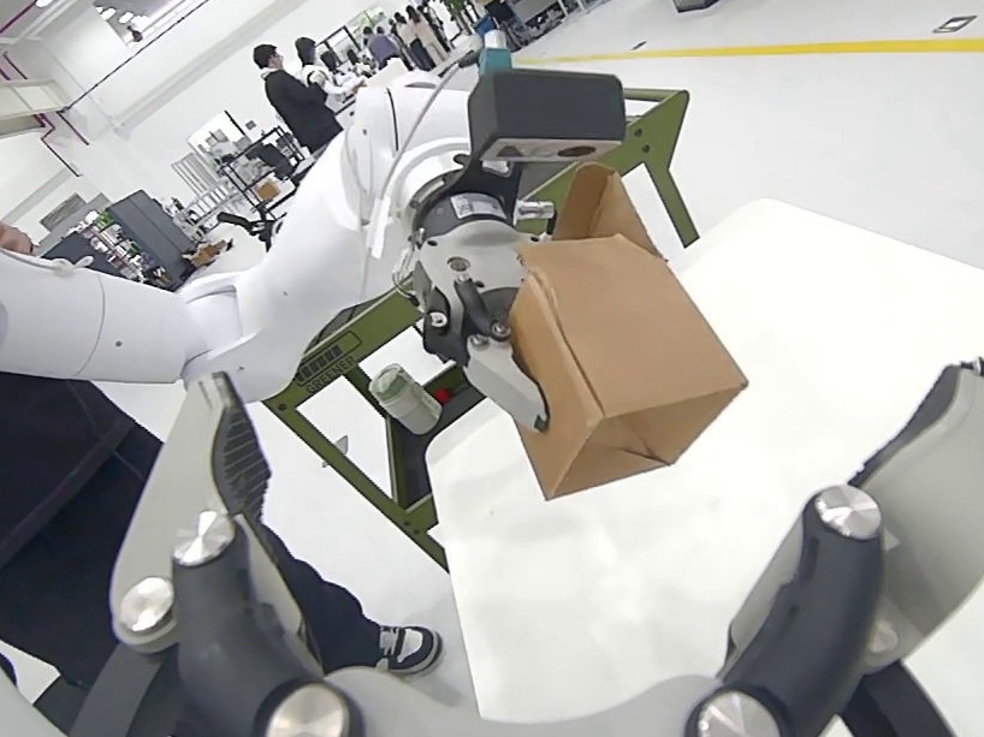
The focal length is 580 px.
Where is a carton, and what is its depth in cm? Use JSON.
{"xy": [612, 357], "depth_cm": 25.2}
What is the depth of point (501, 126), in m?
0.24
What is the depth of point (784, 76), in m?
2.56
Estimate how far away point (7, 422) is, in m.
0.68
